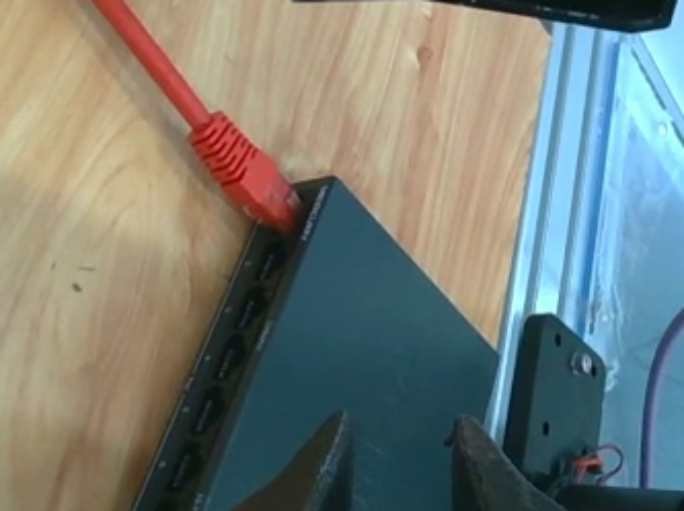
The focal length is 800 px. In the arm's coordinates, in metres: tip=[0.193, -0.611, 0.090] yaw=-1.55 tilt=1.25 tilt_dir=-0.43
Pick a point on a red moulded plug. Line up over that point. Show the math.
Red moulded plug: at (245, 169)
Going straight down, the gripper lands at: (208, 444)
Error right in the picture ≈ 0.008 m
Error up in the picture ≈ 0.069 m
Picture right, in the arm's axes = (cos(yaw), sin(yaw)) = (cos(-1.55), sin(-1.55)) = (0.021, -1.000)
Picture up, in the arm's axes = (-sin(yaw), cos(yaw)) = (1.000, 0.021)
Move = error right × picture right + error up × picture up = 0.008 × (0.021, -1.000) + 0.069 × (1.000, 0.021) = (0.069, -0.007) m
New position = tip + move = (0.193, -0.611) + (0.069, -0.007) = (0.262, -0.618) m
Length of the move = √(0.069² + (-0.007)²) = 0.069 m
Lined up before moving (within 0.02 m)? 0.069 ≥ 0.02, so no
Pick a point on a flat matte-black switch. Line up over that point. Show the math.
Flat matte-black switch: at (354, 349)
Going straight down, the gripper lands at: (208, 444)
Error right in the picture ≈ 0.045 m
Error up in the picture ≈ 0.027 m
Picture right, in the arm's axes = (cos(yaw), sin(yaw)) = (cos(-1.55), sin(-1.55)) = (0.021, -1.000)
Picture up, in the arm's axes = (-sin(yaw), cos(yaw)) = (1.000, 0.021)
Move = error right × picture right + error up × picture up = 0.045 × (0.021, -1.000) + 0.027 × (1.000, 0.021) = (0.028, -0.044) m
New position = tip + move = (0.193, -0.611) + (0.028, -0.044) = (0.221, -0.655) m
Length of the move = √(0.028² + (-0.044)²) = 0.052 m
Lined up before moving (within 0.02 m)? 0.052 ≥ 0.02, so no
